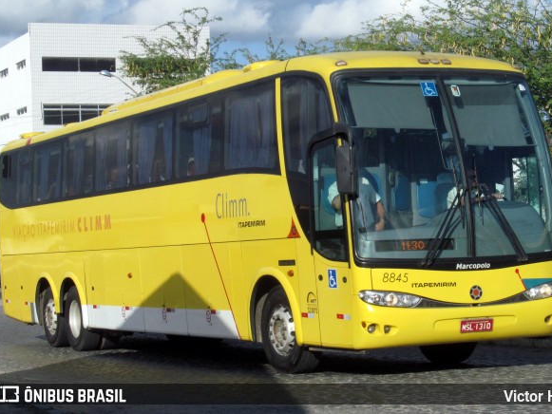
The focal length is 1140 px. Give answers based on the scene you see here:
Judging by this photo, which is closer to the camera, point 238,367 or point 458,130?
point 458,130

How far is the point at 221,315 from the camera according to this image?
1467 cm

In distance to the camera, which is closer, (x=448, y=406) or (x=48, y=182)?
(x=448, y=406)

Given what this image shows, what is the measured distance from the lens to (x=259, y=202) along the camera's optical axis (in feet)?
44.6

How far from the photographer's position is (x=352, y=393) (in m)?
11.4

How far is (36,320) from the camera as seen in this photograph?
20821 mm

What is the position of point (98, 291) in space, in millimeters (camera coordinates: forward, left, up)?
(18542, 2876, -1361)

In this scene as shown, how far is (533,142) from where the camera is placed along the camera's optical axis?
42.0ft

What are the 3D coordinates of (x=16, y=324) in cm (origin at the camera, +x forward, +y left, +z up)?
(2801, 634, -287)

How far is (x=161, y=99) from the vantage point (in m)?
16.7

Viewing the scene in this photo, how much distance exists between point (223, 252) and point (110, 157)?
4.21 m

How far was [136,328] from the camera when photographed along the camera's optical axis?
17.2 metres

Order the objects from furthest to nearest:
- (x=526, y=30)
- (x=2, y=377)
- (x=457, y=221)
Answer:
1. (x=526, y=30)
2. (x=2, y=377)
3. (x=457, y=221)

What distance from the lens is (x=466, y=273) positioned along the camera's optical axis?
1191 cm

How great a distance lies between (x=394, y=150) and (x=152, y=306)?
5941mm

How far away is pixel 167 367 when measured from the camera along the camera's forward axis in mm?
15553

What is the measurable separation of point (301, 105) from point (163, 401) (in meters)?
3.69

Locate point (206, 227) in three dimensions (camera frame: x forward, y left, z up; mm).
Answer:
(14970, 907, -267)

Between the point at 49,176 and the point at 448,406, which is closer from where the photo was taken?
the point at 448,406

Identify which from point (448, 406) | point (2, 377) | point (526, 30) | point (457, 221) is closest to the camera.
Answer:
point (448, 406)

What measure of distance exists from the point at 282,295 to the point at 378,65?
287 cm

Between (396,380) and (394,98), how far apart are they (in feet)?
10.1

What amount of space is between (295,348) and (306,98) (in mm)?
2820
